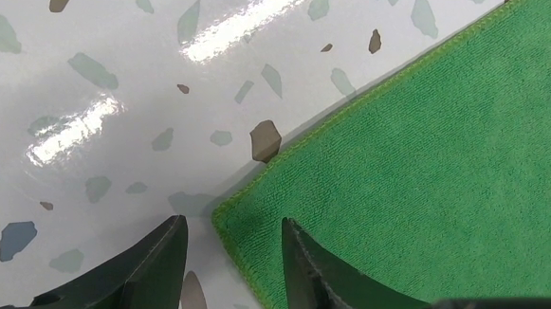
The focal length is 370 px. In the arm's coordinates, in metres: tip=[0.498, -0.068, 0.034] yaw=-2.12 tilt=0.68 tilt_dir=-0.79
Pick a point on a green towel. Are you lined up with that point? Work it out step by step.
Green towel: at (421, 184)
Spot straight below the gripper: (227, 211)
Error right in the image ≈ 0.098 m
Error up in the image ≈ 0.007 m
Image right, in the arm's axes = (cos(yaw), sin(yaw)) = (cos(-2.12), sin(-2.12)) = (-0.522, -0.853)
Image up, in the arm's axes = (-sin(yaw), cos(yaw)) = (0.853, -0.522)
Move = error right × image right + error up × image up = 0.098 × (-0.522, -0.853) + 0.007 × (0.853, -0.522) = (-0.045, -0.087) m
Target = tip + move = (0.498, -0.068) + (-0.045, -0.087) = (0.453, -0.155) m
Length of the move = √((-0.045)² + (-0.087)²) = 0.098 m
Lined up (within 0.02 m)? 0.098 ≥ 0.02, so no
